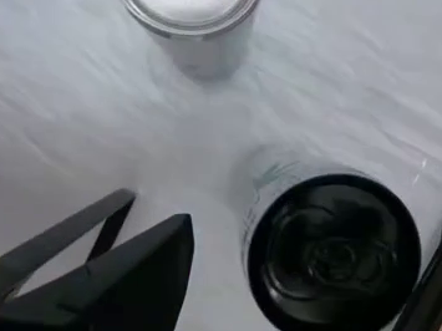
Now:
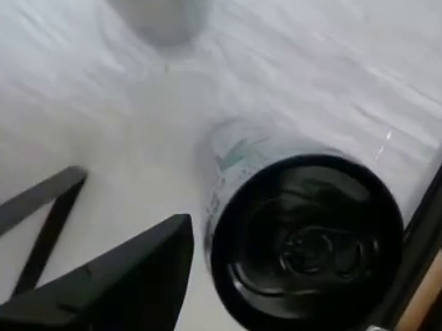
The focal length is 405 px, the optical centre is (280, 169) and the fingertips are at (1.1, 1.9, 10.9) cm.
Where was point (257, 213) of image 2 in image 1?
[287, 226]
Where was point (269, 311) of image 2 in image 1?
[299, 316]
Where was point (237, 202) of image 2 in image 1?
[270, 215]
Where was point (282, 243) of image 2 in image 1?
[309, 252]
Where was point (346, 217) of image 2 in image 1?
[367, 230]
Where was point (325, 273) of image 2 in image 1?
[349, 280]
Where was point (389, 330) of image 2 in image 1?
out of view
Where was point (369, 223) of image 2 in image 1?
[387, 236]
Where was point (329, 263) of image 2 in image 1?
[352, 271]
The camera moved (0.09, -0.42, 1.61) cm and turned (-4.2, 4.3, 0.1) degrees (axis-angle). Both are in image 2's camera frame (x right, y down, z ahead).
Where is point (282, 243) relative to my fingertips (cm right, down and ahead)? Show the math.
Same point in image 1: (309, 252)
Lens distortion: small
Corrected for the turn = (309, 252) rotated by (4.2, -4.3, -0.1) degrees = (278, 221)
Shift in y = 221 - 243 = -22 px
Pixels from centre = 221 - 169 = 52 px
Depth = (focal length * move down - pixels from centre * move ahead) / shift = (405 * (-0.42) - 52 * 1.61) / (-22) = (-170.1 - 83.72) / (-22) = -253.82 / (-22) = 11.5 cm
Right of the camera = (x - centre x) * depth / focal length = (282 - 280) * 11.5 / 405 = 0.1 cm
Down from the camera = (y - centre y) * depth / focal length = (243 - 169) * 11.5 / 405 = 2.1 cm
From the fingertips = (right, down, depth) - fingertips = (0.1, 2.1, 11.5) - (1.1, 1.9, 10.9) = (-1.0, 0.2, 0.6) cm
Would the fingertips close on that exact spot? yes
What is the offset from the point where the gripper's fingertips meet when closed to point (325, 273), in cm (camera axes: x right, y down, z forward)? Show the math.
Same point in image 1: (349, 280)
Lens distortion: small
Corrected for the turn = (349, 280) rotated by (4.2, -4.3, -0.1) degrees = (317, 248)
Shift in y = 248 - 273 = -25 px
Pixels from centre = 248 - 169 = 79 px
Depth = (focal length * move down - pixels from centre * move ahead) / shift = (405 * (-0.42) - 79 * 1.61) / (-25) = (-170.1 - 127.19) / (-25) = -297.29 / (-25) = 11.9 cm
Right of the camera = (x - centre x) * depth / focal length = (325 - 280) * 11.9 / 405 = 1.3 cm
Down from the camera = (y - centre y) * depth / focal length = (273 - 169) * 11.9 / 405 = 3.1 cm
From the fingertips = (right, down, depth) - fingertips = (1.3, 3.1, 11.9) - (1.1, 1.9, 10.9) = (0.2, 1.2, 1.0) cm
Would the fingertips close on that exact spot? maybe
